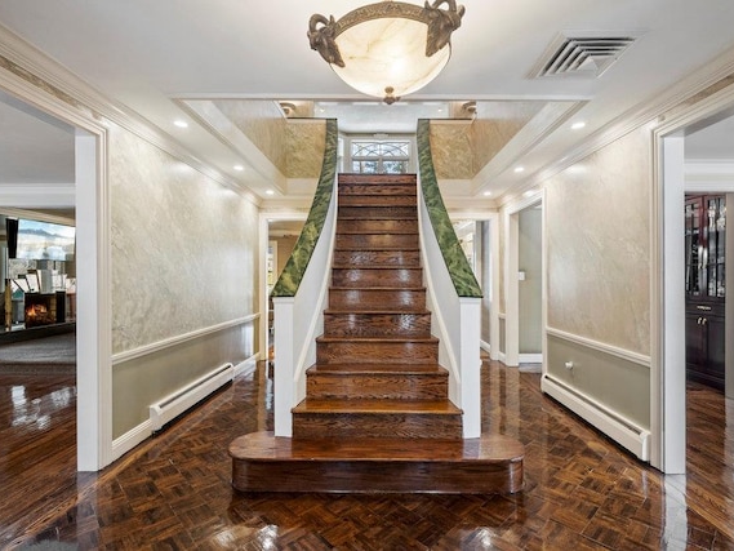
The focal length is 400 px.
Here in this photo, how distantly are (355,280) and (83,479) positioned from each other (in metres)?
2.48

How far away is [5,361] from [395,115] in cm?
749

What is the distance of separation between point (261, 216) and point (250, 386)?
2.70 metres

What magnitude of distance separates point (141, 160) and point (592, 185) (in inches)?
147

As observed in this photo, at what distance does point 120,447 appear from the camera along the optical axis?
2889 millimetres

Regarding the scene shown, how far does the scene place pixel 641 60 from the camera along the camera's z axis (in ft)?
7.17

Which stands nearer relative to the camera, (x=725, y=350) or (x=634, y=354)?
(x=634, y=354)

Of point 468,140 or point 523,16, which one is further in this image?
point 468,140

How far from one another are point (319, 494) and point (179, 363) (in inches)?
82.2

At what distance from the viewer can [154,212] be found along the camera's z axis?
3.36 m

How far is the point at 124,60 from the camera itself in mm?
2270

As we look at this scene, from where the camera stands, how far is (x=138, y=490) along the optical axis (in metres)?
2.44

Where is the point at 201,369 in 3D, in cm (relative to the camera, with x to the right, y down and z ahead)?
(-170, 98, 422)

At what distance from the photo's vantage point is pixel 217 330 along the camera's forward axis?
4.59 m

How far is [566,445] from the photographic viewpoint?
3.02 metres

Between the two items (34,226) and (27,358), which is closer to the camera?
(27,358)

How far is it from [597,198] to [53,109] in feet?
12.8

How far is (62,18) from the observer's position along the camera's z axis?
6.20ft

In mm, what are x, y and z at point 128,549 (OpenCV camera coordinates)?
(-1114, 1279, 1913)

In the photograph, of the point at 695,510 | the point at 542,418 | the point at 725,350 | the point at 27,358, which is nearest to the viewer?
the point at 695,510

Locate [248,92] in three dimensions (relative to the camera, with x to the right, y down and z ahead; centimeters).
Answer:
(-78, -120, 266)

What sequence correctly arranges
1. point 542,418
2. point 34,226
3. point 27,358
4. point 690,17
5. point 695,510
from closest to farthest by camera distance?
1. point 690,17
2. point 695,510
3. point 542,418
4. point 27,358
5. point 34,226

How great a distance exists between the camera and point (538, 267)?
234 inches
